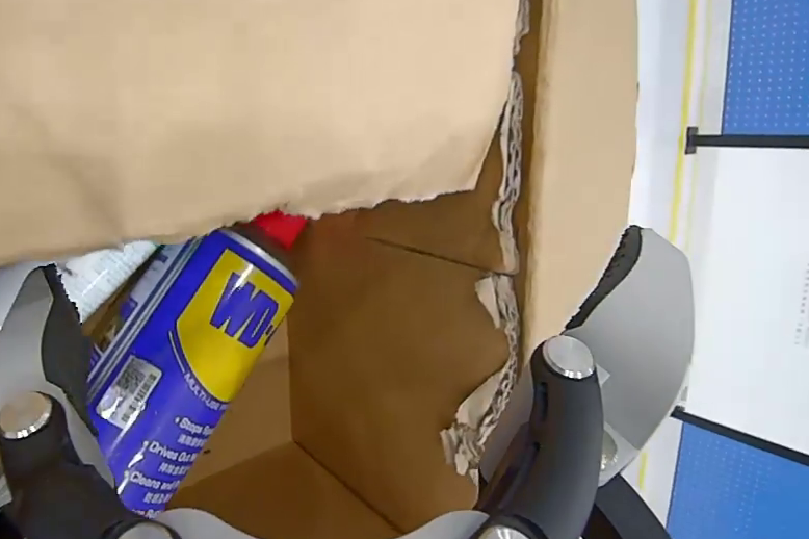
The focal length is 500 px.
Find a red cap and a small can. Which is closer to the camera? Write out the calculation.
Red cap: pixel (282, 234), depth ≈ 24.1 cm
Small can: pixel (203, 310), depth ≈ 20.5 cm
Depths: 20.5 < 24.1
Closer: small can
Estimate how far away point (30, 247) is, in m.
0.09
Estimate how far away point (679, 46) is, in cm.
212.6
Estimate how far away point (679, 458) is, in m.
2.59
